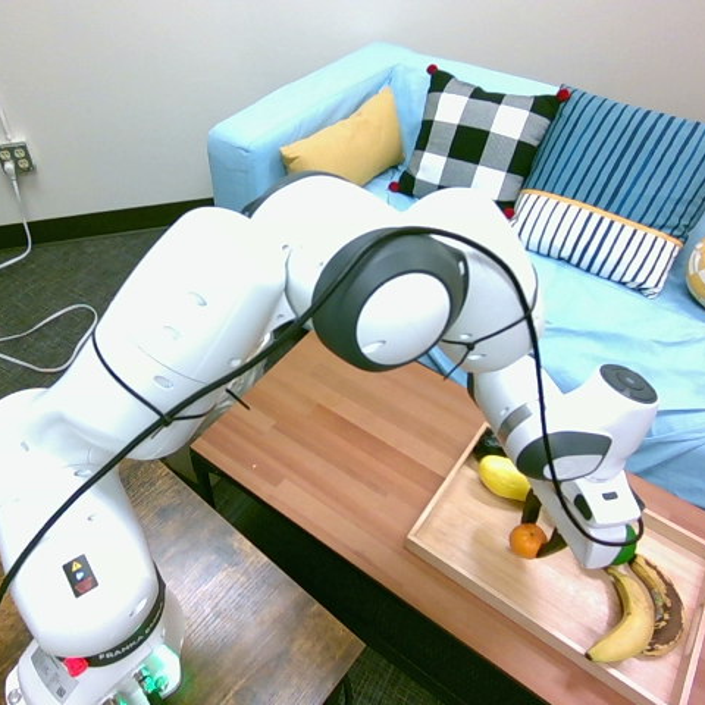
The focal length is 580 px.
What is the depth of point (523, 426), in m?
0.67
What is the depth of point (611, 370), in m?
0.67
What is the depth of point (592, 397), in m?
0.66
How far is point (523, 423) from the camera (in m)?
0.67
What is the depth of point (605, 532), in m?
0.71
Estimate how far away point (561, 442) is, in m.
0.64
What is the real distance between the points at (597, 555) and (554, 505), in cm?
9.4
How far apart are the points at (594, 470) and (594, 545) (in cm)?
11.5
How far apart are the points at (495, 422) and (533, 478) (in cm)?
7.7
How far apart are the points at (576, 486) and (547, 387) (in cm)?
14.0
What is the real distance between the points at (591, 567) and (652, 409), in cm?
22.9
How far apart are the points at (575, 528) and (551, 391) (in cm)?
20.9
